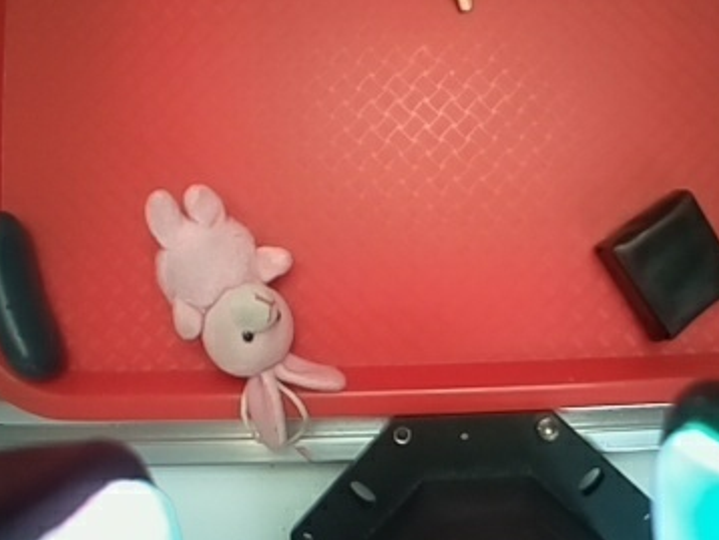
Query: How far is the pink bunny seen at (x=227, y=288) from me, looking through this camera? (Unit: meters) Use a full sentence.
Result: The pink bunny seen at (x=227, y=288) appears at a camera distance of 0.259 m.
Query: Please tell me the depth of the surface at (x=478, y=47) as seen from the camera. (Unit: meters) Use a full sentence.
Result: Looking through the camera, the surface at (x=478, y=47) is about 0.281 m away.
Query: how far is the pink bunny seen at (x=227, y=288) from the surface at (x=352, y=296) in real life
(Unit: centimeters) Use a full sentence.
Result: Measured point to point, the surface at (x=352, y=296) and the pink bunny seen at (x=227, y=288) are 5.4 cm apart.
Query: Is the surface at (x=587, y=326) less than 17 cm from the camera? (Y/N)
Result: N.
